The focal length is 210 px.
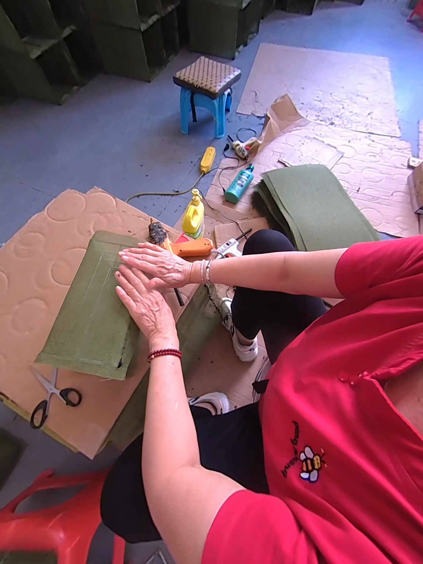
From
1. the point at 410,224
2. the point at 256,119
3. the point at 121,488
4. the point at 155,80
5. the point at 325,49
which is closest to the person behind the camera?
the point at 121,488

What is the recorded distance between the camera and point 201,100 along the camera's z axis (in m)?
1.178

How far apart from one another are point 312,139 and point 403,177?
1.851 feet

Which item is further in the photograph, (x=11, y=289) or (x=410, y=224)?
(x=410, y=224)

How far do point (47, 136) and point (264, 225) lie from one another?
4.863 feet

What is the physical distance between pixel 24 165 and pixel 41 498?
1591mm

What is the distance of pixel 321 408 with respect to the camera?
0.232 m

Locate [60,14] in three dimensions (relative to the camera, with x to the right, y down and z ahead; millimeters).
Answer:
(-946, -1673, 1316)

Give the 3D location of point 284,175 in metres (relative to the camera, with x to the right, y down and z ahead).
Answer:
(0.353, -0.511, 1.013)

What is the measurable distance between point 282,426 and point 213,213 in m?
0.977

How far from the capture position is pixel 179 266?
481 millimetres

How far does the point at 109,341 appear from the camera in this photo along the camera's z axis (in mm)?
388

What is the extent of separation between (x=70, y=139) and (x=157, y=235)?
1.307 metres

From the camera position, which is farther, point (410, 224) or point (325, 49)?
point (325, 49)

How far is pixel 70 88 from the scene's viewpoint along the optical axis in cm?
148.0

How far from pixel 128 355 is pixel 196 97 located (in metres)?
1.397

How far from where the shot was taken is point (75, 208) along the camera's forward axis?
0.673 m

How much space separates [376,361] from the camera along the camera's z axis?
220 mm

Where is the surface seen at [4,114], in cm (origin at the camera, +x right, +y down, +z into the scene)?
(-142.1, -115.1, 144.4)

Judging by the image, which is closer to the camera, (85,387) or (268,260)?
(268,260)

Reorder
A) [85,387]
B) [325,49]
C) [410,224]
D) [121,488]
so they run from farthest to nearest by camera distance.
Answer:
[325,49]
[410,224]
[85,387]
[121,488]

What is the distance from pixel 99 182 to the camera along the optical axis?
1.177 m

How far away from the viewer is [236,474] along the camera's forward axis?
1.176 feet
